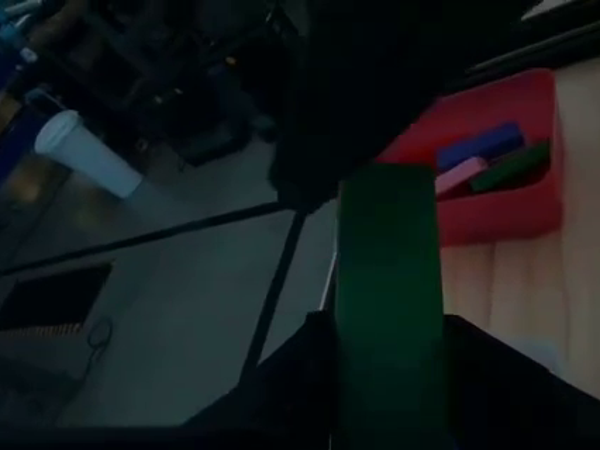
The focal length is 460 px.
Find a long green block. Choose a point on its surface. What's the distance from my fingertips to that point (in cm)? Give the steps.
Where the fingertips would meet: at (397, 336), depth ≈ 11.0 cm
Long green block: at (390, 442), depth ≈ 9.4 cm
Ahead = object depth − fingertip depth = 9.4 − 11.0 = -1.6 cm
Right of the fingertips ≈ -0.3 cm
Down from the fingertips ≈ 1.9 cm
Distance = √(ahead² + right² + down²) = √((-1.6)² + (-0.3)² + 1.9²) = 2.5 cm
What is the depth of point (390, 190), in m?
0.103
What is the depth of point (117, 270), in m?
2.761
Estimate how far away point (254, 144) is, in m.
2.684
